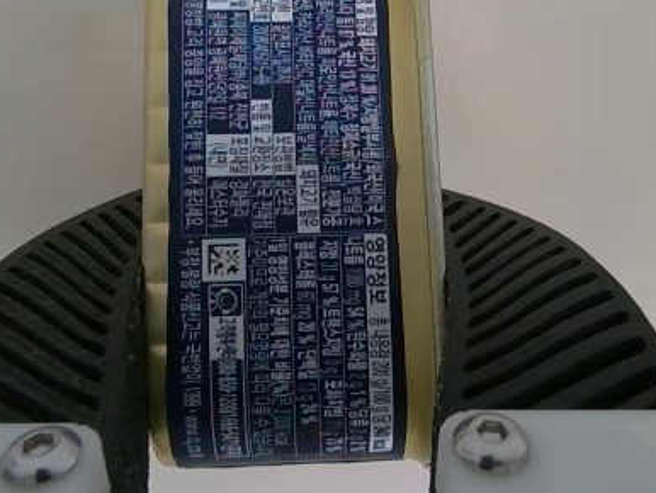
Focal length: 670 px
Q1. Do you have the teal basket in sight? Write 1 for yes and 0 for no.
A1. 0

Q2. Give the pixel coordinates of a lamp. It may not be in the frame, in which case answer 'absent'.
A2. absent

Q3. Please estimate how far point x=452, y=165 lies from the can at x=293, y=221. Answer in cm. It may not be in the frame, in which case answer 'absent'.
A3. 9.5

